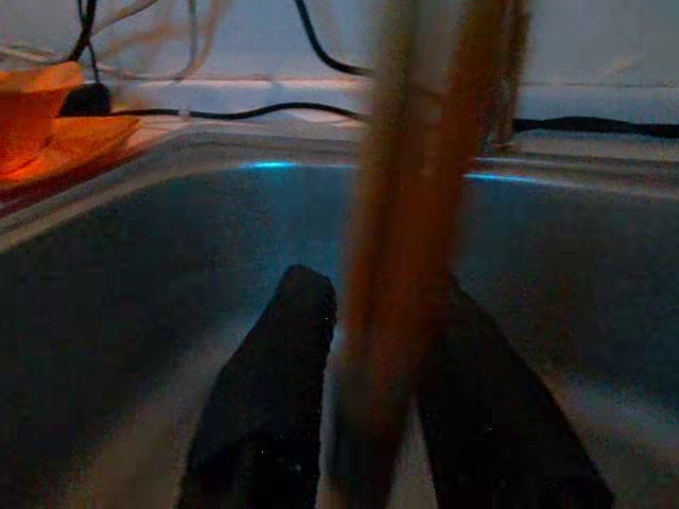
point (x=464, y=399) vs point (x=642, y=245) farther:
Point (x=642, y=245)
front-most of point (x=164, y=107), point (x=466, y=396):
Point (x=466, y=396)
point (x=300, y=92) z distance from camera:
0.387 meters
